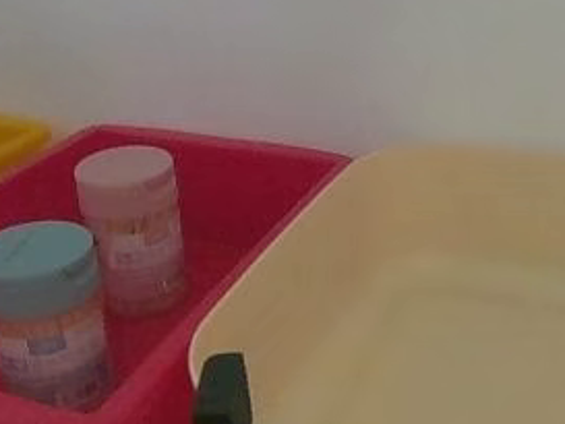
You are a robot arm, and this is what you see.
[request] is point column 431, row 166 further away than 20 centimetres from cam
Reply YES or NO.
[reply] YES.
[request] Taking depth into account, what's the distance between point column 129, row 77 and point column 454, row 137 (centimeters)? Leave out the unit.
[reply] 20.4
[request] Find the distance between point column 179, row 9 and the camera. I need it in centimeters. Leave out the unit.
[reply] 48.0
